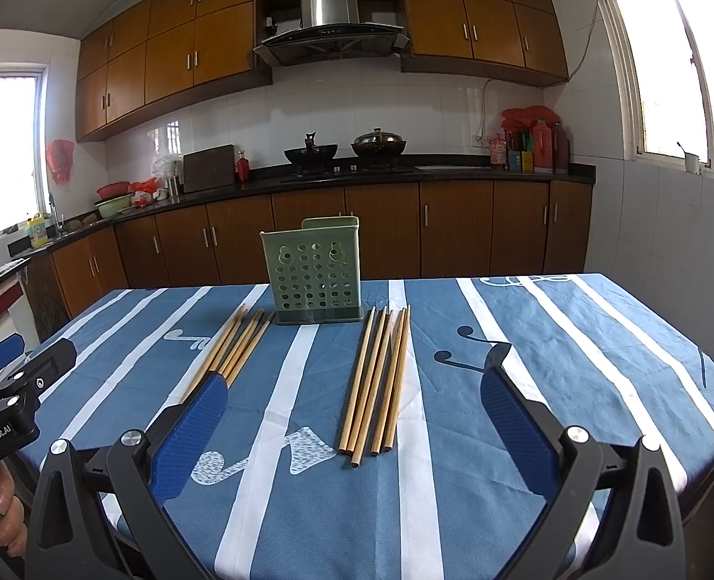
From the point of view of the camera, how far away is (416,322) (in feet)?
1.397

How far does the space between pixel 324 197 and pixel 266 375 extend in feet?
4.055

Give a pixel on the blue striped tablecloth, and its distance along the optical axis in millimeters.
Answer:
(577, 359), 301 millimeters

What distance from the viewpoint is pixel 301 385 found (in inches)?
12.47

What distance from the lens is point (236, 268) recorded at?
158.4 centimetres

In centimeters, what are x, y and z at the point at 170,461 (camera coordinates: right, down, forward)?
(-5.2, 4.8, 6.4)

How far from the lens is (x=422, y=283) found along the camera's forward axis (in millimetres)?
545

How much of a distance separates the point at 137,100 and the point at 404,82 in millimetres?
1787

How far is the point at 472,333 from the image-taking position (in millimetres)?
388

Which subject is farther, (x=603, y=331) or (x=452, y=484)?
(x=603, y=331)

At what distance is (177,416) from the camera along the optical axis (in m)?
0.077

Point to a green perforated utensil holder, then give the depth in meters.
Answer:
[314, 272], 0.405 meters

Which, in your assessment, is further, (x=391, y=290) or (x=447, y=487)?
(x=391, y=290)

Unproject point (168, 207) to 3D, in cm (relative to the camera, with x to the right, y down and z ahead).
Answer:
(-105.1, -45.4, 143.0)

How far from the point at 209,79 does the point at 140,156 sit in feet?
3.297

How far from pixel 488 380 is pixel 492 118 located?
7.272 ft

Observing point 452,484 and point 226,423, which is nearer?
point 452,484

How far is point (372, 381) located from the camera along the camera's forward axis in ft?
1.024

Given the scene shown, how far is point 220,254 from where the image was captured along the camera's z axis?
154.7 cm
